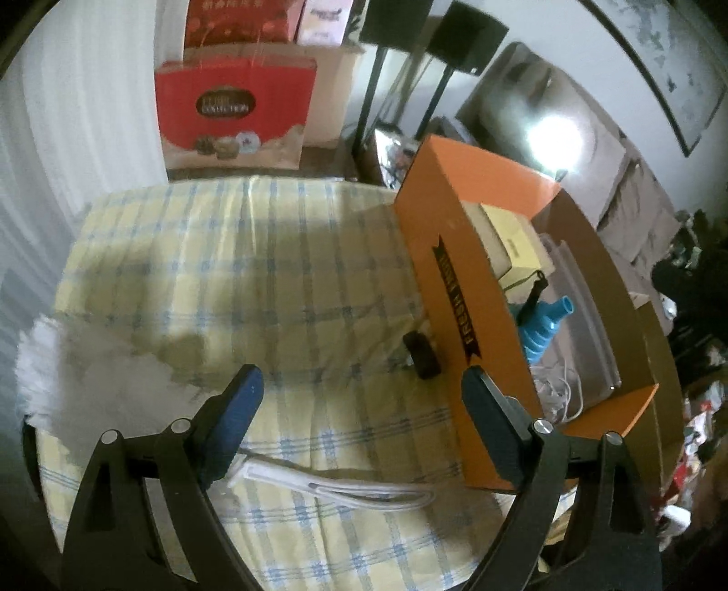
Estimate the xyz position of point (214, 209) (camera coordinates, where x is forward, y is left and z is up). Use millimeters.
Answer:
(233, 141, 80)

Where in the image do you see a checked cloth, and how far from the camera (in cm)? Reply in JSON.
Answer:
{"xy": [272, 282], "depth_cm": 21.6}

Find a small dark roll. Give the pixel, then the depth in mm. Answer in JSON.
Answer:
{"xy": [422, 355], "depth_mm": 194}

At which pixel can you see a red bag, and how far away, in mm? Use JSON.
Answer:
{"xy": [235, 109], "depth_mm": 399}

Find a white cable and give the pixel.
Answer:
(336, 488)

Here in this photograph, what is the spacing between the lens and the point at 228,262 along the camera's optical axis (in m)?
0.213

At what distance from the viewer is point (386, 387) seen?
7.80 inches

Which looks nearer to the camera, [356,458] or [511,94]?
[356,458]

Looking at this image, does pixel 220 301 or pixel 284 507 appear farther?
pixel 220 301

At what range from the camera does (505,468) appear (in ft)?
0.213

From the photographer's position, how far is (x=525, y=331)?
0.228m

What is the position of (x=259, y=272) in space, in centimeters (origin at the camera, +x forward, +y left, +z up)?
(21.7, 8.4, 1.7)

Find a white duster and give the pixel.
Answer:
(90, 372)

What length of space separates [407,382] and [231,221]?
0.678 feet

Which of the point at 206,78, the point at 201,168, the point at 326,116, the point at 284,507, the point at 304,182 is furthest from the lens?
the point at 326,116

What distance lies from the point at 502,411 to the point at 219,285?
0.206 m

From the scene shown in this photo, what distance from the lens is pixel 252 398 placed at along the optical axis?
0.093 m

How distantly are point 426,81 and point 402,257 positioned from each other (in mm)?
890

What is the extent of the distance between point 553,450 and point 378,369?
0.511ft

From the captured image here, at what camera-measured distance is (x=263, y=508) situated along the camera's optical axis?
131 millimetres

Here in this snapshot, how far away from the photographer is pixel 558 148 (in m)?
0.504

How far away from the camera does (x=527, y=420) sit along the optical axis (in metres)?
0.070
